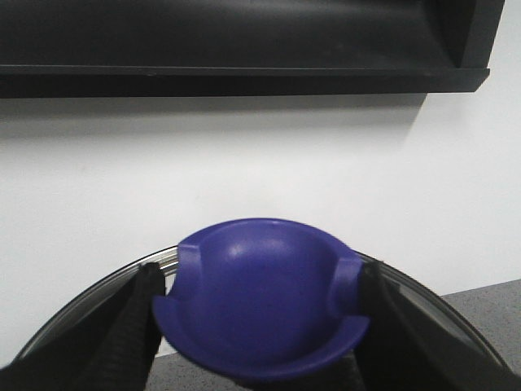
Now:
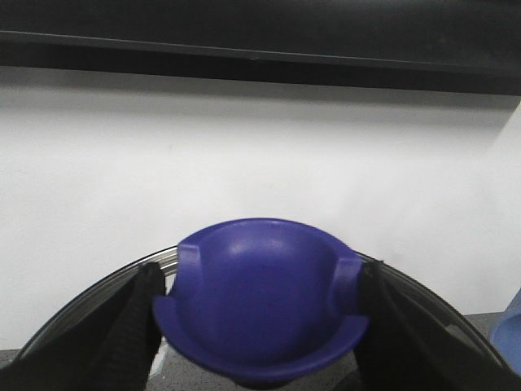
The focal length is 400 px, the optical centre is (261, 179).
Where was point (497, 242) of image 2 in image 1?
[422, 231]
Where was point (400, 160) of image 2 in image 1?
[321, 161]
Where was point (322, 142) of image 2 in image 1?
[242, 151]
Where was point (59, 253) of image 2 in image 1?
out of view
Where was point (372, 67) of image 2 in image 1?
[272, 75]
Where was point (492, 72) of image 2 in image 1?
[387, 73]
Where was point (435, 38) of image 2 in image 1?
[332, 44]
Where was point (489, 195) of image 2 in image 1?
[408, 187]
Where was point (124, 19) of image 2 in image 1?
[8, 44]
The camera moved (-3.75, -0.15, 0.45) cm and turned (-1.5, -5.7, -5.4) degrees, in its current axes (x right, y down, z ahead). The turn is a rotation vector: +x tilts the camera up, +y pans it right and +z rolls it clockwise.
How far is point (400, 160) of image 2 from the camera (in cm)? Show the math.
Match in image 1: (321, 161)
Lens distortion: small
With the camera's turn undone = (321, 161) rotated by (1.5, 5.7, 5.4) degrees = (364, 158)
Shift in x = 364 - 400 = -36 px
Pixels from centre = 364 - 261 = 103 px
Depth = (focal length × move right - pixels from centre × move ahead) / shift = (400 × (-3.75) - 103 × 0.45) / (-36) = (-1500 - 46.35) / (-36) = -1546.35 / (-36) = 43.0 cm
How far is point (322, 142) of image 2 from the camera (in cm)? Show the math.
Match in image 1: (242, 151)
Lens distortion: small
With the camera's turn undone = (242, 151) rotated by (1.5, 5.7, 5.4) degrees = (285, 141)
Shift in x = 285 - 322 = -37 px
Pixels from centre = 285 - 261 = 24 px
Depth = (focal length × move right - pixels from centre × move ahead) / shift = (400 × (-3.75) - 24 × 0.45) / (-37) = (-1500 - 10.8) / (-37) = -1510.8 / (-37) = 40.8 cm
